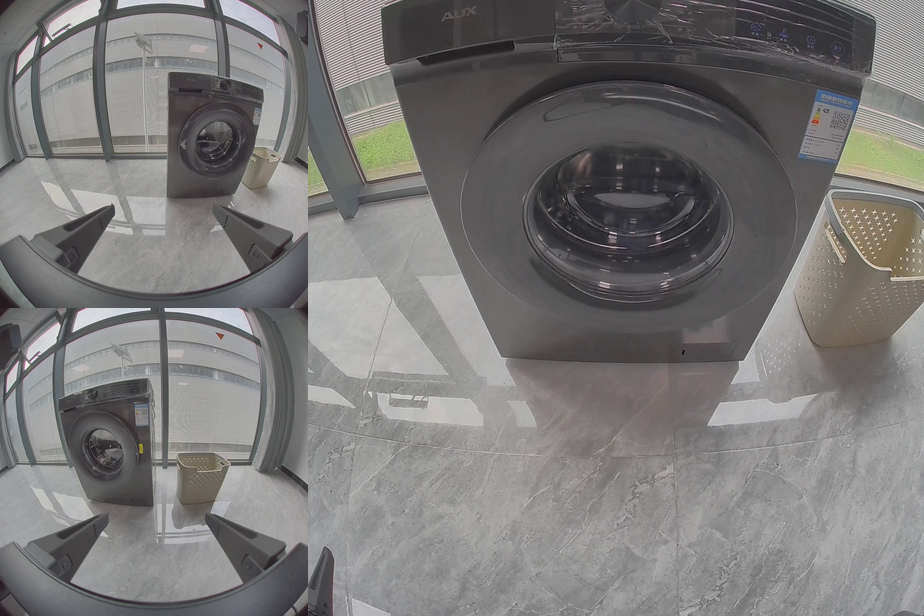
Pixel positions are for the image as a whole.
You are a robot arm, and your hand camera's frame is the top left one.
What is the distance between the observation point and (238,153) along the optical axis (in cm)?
54.8

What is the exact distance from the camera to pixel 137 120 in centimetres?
128.1

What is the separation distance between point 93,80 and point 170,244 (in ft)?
5.333

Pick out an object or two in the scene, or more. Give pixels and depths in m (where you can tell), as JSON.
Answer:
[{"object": "basket", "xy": [260, 167]}, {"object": "machine", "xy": [213, 136], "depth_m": 0.573}]

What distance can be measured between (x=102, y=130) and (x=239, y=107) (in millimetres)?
1345

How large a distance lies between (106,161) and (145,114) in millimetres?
830

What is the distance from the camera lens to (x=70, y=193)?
81.4cm

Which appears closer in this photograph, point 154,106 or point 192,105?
point 192,105

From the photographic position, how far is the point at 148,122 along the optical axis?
128.3cm

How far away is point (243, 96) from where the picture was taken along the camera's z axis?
0.394m

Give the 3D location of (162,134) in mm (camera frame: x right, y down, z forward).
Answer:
(107, -254, 1337)

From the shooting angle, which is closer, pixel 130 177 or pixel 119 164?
pixel 130 177

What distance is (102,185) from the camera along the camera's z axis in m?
0.937

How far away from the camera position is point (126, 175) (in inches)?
42.84

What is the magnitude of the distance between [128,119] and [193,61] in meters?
1.065

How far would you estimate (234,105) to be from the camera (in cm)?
42.9

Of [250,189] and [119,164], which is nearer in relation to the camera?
[250,189]

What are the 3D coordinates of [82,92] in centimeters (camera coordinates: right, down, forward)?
(-97.5, -82.2, 112.8)
